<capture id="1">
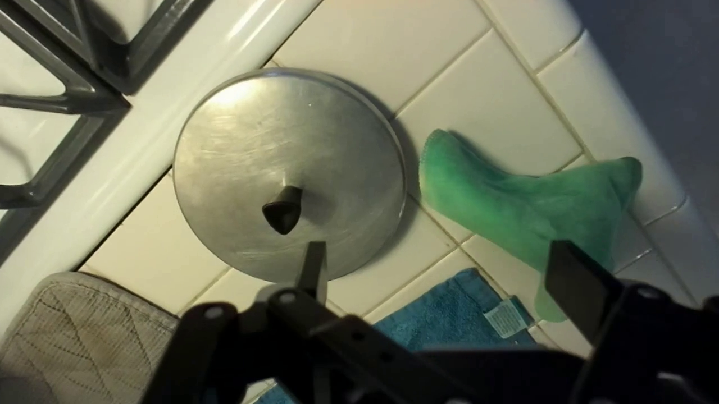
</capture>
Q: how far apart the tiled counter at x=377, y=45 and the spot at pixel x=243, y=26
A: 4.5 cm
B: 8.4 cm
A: B
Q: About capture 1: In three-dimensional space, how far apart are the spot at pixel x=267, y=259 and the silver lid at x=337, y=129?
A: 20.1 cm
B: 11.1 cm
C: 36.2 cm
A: B
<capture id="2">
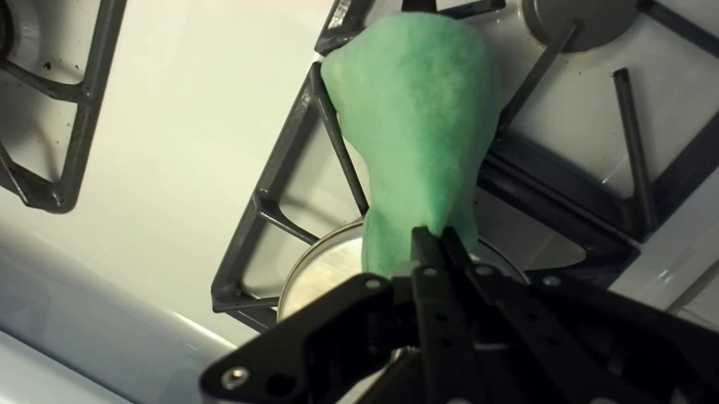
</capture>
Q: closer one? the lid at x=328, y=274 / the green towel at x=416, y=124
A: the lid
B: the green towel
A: B
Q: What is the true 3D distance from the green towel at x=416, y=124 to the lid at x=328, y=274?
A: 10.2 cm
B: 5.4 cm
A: A
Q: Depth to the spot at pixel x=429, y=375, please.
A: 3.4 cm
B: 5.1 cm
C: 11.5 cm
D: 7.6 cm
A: D
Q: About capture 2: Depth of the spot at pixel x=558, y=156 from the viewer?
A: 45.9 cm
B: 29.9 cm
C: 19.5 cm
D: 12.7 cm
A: B
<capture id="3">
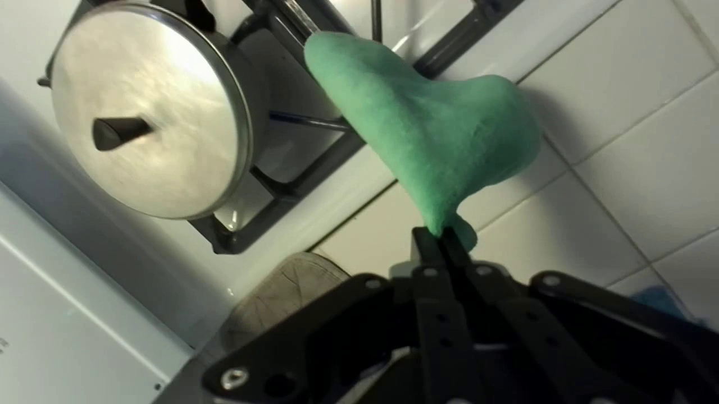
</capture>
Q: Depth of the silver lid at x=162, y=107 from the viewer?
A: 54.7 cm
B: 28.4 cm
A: B
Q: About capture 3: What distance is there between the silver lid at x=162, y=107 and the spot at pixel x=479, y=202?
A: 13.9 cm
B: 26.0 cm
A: B
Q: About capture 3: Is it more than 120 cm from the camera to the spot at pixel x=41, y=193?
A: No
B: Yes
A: A
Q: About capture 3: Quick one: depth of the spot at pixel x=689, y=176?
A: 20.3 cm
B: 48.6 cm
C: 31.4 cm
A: C
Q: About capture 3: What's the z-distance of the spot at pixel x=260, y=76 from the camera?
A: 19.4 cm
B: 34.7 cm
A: B
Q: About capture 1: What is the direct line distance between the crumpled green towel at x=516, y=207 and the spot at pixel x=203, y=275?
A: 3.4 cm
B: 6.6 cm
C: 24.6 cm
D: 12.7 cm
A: C
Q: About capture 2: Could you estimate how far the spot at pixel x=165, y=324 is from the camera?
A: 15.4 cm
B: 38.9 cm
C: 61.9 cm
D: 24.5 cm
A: B
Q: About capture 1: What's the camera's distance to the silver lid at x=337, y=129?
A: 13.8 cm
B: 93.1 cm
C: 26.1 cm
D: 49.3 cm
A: C
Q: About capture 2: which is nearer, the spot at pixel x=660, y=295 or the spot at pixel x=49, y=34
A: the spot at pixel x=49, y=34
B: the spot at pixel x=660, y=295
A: B
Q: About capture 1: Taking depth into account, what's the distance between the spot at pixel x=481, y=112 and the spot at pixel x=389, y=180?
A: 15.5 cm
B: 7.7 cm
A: B
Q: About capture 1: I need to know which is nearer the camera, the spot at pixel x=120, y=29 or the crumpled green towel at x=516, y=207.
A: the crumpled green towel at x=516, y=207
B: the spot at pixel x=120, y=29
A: A
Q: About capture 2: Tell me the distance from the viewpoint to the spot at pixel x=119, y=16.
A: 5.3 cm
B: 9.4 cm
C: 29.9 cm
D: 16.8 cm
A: C
